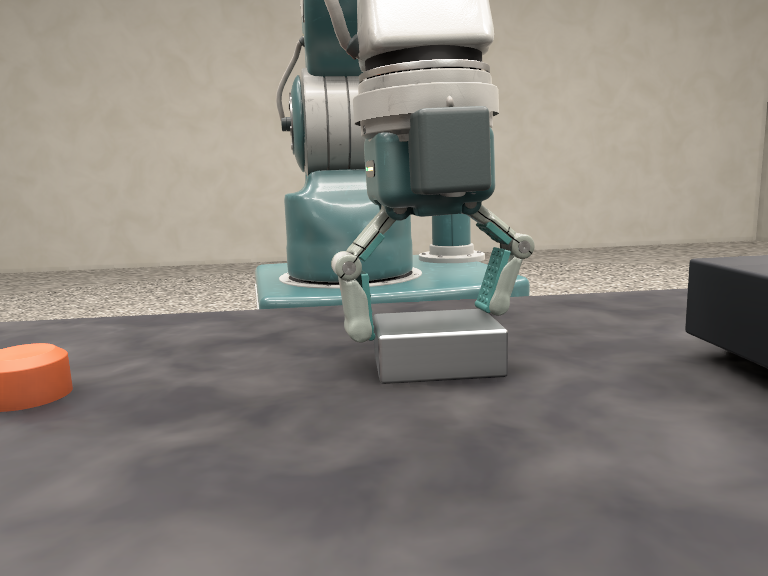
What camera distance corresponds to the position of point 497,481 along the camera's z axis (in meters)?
0.183

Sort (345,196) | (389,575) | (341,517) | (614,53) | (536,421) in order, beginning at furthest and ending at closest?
(614,53), (345,196), (536,421), (341,517), (389,575)

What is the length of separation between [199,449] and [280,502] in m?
0.053

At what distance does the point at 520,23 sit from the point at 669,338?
24.158 feet

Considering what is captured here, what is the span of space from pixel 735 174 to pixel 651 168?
1117 millimetres

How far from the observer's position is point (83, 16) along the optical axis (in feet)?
21.239

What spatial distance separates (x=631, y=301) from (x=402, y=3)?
28.4 cm

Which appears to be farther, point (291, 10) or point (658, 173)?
point (658, 173)

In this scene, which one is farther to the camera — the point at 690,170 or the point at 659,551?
the point at 690,170

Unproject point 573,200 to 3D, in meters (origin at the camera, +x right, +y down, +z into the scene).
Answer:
(2.381, -1.100, 7.257)

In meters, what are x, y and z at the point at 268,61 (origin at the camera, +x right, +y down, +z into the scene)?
(-1.340, -2.628, 6.700)

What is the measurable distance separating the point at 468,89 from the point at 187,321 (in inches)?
10.51

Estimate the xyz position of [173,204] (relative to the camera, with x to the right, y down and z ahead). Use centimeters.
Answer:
(-252.0, -100.0, 691.4)

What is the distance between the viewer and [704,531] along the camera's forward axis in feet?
0.507

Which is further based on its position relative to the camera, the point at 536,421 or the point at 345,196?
the point at 345,196

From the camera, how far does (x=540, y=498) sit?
0.568 ft

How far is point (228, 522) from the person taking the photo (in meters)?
0.166

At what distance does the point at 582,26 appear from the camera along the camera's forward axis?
6.883 metres

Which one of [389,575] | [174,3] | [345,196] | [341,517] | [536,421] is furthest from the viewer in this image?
[174,3]

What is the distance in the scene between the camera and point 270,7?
6597mm

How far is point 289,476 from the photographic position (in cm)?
19.1

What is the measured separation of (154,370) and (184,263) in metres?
7.138

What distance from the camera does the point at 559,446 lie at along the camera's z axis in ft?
0.674
